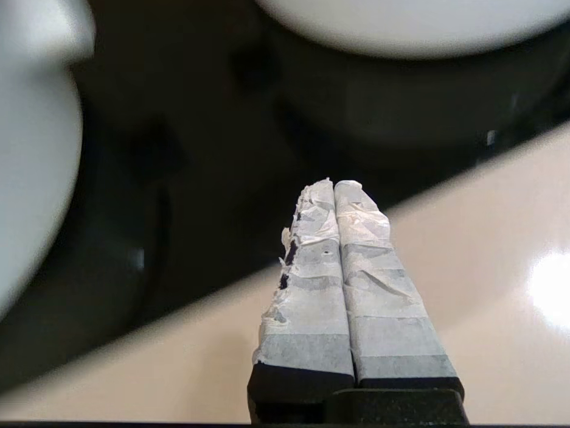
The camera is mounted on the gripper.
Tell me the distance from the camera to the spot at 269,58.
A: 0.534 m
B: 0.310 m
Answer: B
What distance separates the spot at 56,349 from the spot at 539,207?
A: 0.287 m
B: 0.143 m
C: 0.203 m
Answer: A
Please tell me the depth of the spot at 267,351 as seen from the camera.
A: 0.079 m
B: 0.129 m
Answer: A
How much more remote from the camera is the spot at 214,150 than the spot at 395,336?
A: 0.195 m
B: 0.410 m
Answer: A
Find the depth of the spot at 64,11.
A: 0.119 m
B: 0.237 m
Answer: B
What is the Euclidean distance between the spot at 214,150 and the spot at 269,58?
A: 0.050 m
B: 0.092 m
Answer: B
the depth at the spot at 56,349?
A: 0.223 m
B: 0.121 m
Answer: A
